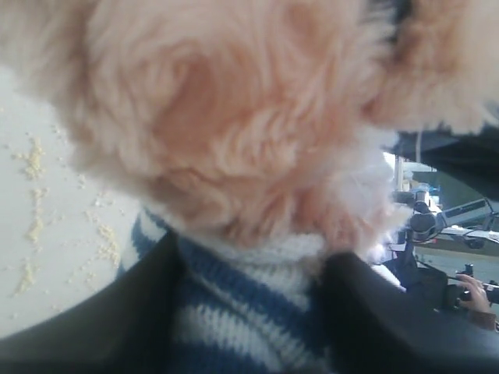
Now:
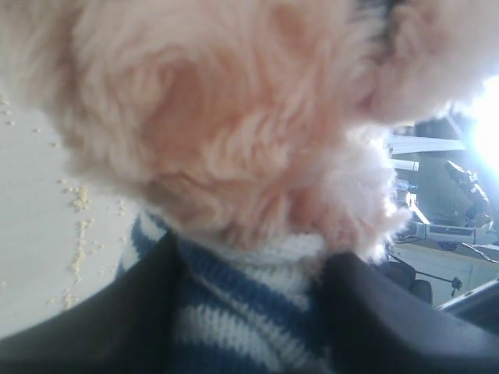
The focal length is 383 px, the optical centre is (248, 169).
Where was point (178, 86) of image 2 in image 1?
moved
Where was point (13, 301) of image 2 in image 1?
out of view
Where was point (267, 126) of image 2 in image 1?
moved
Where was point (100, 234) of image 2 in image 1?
[60, 205]
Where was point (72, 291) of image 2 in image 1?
[32, 260]
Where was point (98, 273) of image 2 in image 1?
[61, 244]
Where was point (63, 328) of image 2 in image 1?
on the gripper
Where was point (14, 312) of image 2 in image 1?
out of view
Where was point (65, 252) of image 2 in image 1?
[21, 219]
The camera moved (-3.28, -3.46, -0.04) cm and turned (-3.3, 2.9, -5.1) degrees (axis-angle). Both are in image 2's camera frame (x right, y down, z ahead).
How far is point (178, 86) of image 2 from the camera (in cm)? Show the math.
Match in image 1: it moved, so can't triangulate
Depth: about 7.7 cm
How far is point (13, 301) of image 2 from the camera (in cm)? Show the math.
Match in image 1: out of view, so can't triangulate
Depth: about 15.5 cm
